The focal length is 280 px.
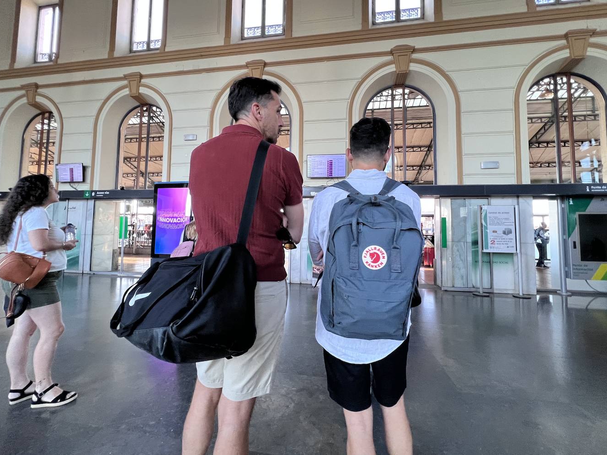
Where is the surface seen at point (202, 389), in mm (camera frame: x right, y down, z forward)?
(-434, 696, 1212)

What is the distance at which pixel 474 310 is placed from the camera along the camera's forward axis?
5.12 meters

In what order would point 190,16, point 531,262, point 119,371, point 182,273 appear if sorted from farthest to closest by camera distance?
1. point 190,16
2. point 531,262
3. point 119,371
4. point 182,273

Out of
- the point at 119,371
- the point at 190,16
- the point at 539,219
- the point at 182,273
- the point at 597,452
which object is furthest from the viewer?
the point at 539,219

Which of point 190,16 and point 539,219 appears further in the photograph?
point 539,219

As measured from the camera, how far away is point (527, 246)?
701cm

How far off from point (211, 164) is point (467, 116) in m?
8.29

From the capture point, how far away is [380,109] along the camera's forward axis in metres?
11.6

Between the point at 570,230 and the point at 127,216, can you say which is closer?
the point at 570,230

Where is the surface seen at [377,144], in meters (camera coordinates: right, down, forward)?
(0.35, -0.39, 1.31)

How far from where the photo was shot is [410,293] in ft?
3.46

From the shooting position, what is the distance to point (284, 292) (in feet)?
3.93

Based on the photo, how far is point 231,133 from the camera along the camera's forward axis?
3.85 feet

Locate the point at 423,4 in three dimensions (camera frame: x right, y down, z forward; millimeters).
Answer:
(3542, -6610, 8245)

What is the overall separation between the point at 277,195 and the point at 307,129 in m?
7.42

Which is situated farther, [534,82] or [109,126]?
[109,126]

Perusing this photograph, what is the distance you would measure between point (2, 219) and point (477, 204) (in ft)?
28.4

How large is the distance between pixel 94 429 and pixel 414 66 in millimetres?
9347

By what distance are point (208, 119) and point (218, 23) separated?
10.4 ft

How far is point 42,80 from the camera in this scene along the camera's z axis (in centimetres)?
991

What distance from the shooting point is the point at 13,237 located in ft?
6.86

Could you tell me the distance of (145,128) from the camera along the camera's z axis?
18.2 metres

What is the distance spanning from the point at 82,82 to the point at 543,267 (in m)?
19.4
